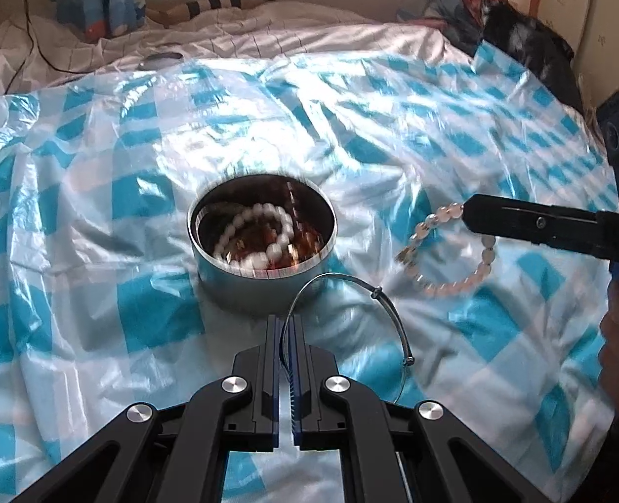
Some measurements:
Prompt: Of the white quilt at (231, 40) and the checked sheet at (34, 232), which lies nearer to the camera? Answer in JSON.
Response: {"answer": "checked sheet"}

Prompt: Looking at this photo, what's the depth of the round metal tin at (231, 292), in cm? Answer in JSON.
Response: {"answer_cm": 18}

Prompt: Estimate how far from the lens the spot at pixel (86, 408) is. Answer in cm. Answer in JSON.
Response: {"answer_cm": 12}

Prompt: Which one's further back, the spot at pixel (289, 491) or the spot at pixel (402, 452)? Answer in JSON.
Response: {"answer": "spot at pixel (289, 491)"}

